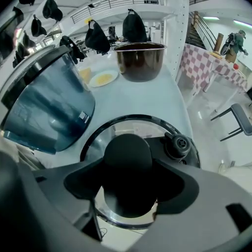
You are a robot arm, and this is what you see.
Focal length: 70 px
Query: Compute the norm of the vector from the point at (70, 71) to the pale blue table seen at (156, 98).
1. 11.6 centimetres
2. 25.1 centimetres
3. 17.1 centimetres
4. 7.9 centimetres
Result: 2. 25.1 centimetres
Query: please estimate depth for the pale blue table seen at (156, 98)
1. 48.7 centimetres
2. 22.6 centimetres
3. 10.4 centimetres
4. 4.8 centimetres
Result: 2. 22.6 centimetres
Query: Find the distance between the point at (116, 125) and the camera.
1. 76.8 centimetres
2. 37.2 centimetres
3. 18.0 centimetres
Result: 3. 18.0 centimetres
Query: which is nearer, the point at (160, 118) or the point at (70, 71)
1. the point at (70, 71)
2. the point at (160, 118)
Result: 1. the point at (70, 71)
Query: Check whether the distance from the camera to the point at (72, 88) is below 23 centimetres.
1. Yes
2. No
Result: 1. Yes
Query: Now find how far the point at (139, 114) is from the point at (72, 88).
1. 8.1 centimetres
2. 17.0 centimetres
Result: 2. 17.0 centimetres
